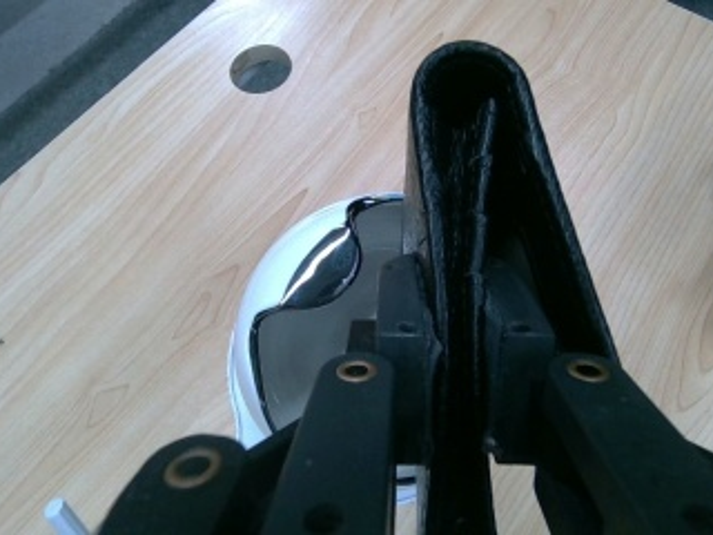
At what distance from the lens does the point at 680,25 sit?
0.365m

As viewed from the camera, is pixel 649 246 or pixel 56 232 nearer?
pixel 649 246

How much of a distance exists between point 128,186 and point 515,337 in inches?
13.76

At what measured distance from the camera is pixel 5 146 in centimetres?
115.0

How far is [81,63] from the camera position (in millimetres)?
1219

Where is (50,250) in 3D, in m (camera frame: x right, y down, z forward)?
(-0.209, -0.011, 0.348)

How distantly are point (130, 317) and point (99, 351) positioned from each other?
0.027 m

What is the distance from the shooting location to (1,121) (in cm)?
117.6

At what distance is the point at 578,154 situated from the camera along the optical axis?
0.332m

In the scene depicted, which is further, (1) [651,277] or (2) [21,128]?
(2) [21,128]

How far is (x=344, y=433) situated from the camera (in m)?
0.062

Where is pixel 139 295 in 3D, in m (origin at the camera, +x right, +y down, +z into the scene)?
(-0.141, 0.018, 0.328)

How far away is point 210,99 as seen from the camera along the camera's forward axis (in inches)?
15.05

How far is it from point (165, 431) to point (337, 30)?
0.323 m

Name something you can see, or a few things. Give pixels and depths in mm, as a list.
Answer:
- white round holder (281,313): 193 mm

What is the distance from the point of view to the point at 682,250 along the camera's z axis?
0.299m

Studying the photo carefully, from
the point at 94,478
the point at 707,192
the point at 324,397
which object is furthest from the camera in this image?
the point at 707,192

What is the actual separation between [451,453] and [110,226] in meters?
0.330
